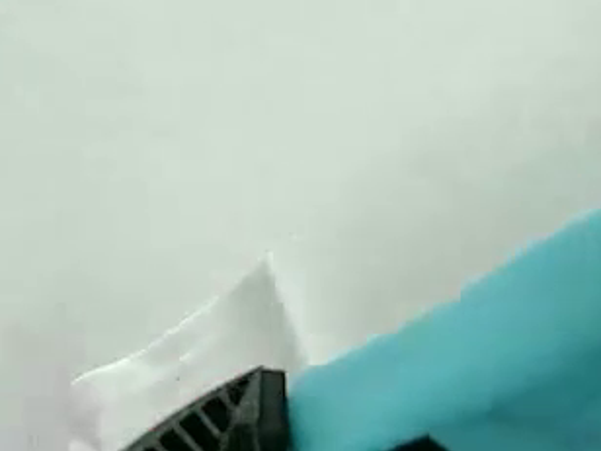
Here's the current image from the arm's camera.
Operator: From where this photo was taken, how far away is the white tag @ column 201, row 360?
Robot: Roughly 32.1 centimeters.
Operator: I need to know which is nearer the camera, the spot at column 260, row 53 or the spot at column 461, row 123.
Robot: The spot at column 461, row 123.
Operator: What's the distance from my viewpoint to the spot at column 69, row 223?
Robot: Roughly 37.3 centimeters.
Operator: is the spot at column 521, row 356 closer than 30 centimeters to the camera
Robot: Yes.
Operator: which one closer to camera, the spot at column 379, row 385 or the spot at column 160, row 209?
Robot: The spot at column 379, row 385.
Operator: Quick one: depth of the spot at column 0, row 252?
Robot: Roughly 38.4 centimeters.
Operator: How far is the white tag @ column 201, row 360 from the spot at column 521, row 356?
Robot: Roughly 21.9 centimeters.
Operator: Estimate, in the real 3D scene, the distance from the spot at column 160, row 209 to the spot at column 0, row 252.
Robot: Roughly 8.1 centimeters.
